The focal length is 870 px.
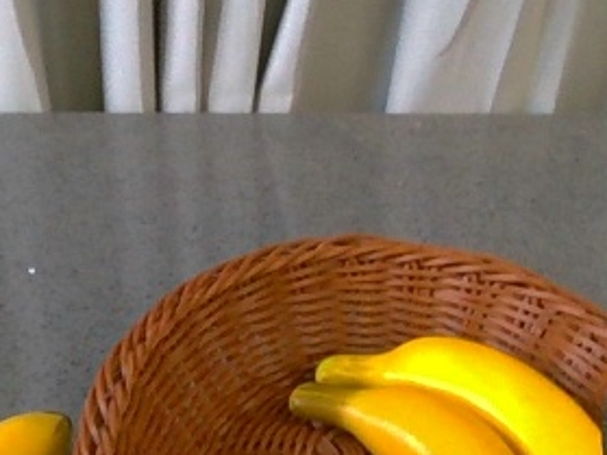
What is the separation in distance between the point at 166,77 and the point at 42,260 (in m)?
0.207

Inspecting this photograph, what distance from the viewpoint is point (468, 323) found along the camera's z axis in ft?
1.343

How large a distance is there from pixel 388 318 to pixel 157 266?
0.151 meters

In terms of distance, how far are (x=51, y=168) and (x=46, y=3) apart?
0.450 feet

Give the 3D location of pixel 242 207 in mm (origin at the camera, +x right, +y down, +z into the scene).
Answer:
(-40, -13, 562)

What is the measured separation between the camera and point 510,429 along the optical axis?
349 millimetres

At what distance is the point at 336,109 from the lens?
69.1 centimetres

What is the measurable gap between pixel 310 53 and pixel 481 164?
14.8 centimetres

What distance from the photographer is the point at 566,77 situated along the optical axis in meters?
0.685

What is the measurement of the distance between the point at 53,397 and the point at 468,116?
1.341ft

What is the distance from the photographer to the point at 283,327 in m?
0.407

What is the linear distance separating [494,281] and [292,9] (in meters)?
0.294

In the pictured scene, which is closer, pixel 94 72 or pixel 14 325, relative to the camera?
pixel 14 325

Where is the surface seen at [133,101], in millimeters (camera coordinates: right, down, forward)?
(-130, -97, 655)

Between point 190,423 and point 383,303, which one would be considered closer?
point 190,423

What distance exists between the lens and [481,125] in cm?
68.0

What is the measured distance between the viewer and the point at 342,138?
2.124 feet

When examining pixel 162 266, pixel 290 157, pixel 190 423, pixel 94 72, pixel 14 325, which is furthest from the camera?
pixel 94 72

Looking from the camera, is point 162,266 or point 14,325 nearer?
point 14,325

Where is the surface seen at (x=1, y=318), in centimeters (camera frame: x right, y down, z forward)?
(-16.3, 5.0, 45.3)

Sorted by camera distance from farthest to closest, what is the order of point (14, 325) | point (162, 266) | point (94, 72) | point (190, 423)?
point (94, 72), point (162, 266), point (14, 325), point (190, 423)

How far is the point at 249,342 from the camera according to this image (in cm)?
39.8

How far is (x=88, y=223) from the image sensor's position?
535mm
